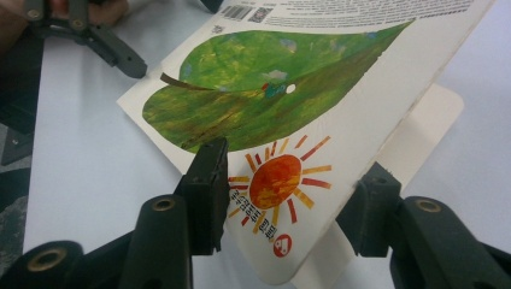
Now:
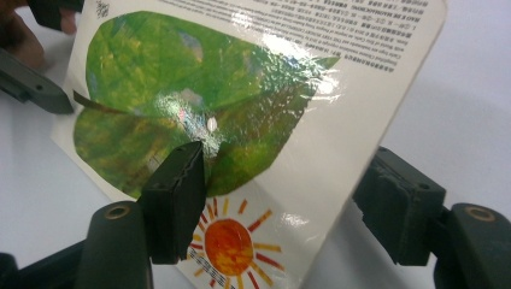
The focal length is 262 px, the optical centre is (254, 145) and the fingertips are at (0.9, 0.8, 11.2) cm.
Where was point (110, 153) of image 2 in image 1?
[181, 118]
